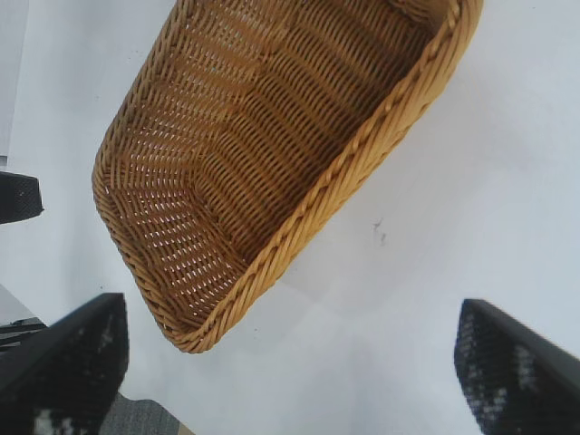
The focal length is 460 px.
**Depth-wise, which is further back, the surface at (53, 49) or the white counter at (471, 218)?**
the surface at (53, 49)

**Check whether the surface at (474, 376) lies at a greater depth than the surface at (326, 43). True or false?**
false

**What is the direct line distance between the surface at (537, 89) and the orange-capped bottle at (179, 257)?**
There isn't an orange-capped bottle in this view.

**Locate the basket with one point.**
(273, 154)

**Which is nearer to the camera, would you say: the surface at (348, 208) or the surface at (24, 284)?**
the surface at (348, 208)

